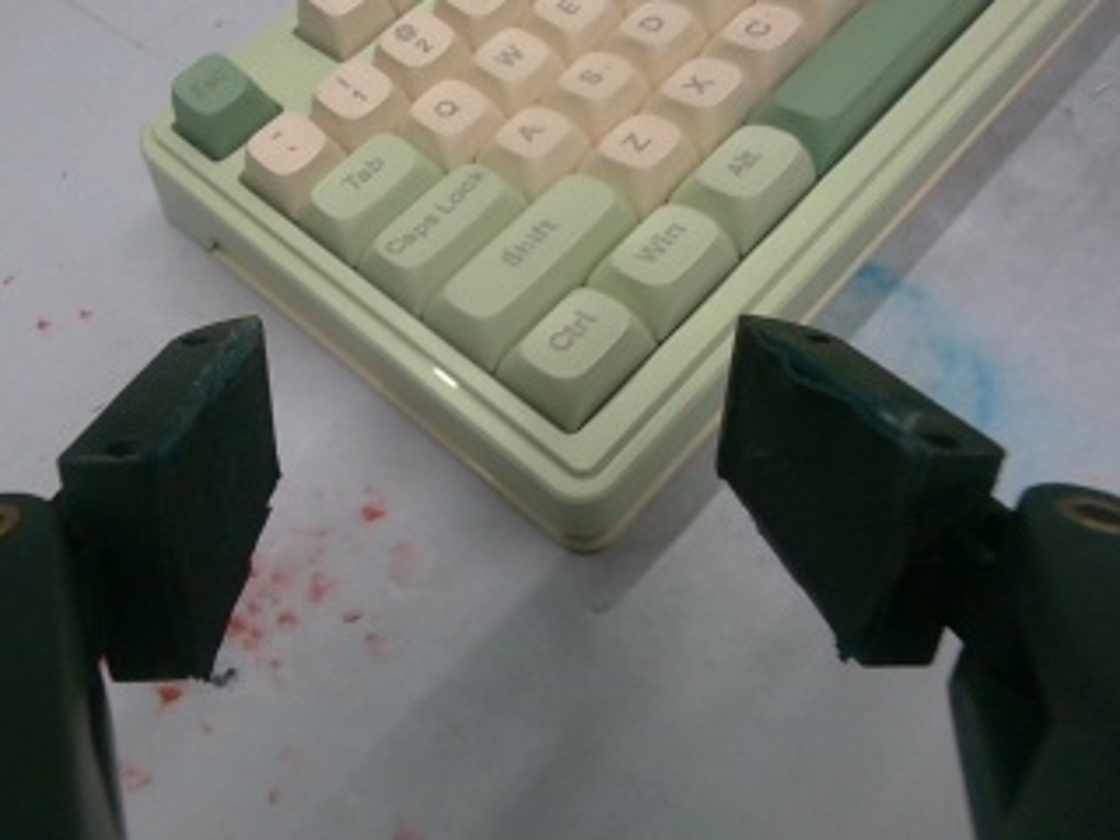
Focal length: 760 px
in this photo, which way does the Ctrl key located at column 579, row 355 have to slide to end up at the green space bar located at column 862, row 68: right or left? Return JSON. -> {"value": "right"}
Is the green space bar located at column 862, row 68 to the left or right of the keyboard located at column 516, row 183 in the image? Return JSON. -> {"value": "right"}
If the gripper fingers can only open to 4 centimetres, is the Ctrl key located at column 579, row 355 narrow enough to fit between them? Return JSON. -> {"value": true}
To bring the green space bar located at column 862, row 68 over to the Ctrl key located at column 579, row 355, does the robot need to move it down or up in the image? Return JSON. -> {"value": "down"}
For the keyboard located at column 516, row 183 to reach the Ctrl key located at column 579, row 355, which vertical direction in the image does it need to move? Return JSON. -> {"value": "down"}
